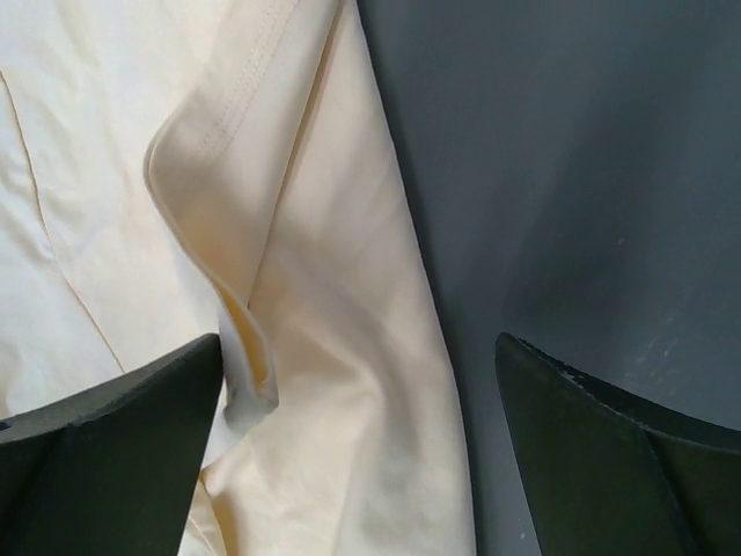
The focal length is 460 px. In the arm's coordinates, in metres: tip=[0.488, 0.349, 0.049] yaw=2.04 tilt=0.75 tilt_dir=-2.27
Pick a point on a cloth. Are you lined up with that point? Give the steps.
Cloth: at (271, 176)
Spot straight below the gripper: (377, 327)
Gap right in the image ≈ -0.038 m
Gap up in the image ≈ 0.053 m
Image right, in the arm's axes = (cos(yaw), sin(yaw)) = (cos(2.04), sin(2.04)) = (-0.452, 0.892)
Image up, in the arm's axes = (-sin(yaw), cos(yaw)) = (-0.892, -0.452)
Move = gap right × image right + gap up × image up = -0.038 × (-0.452, 0.892) + 0.053 × (-0.892, -0.452) = (-0.030, -0.058) m
Target = tip + move = (0.488, 0.349) + (-0.030, -0.058) = (0.458, 0.291) m
Length of the move = √((-0.030)² + (-0.058)²) = 0.065 m
Lined up (within 0.02 m)? 0.065 ≥ 0.02, so no
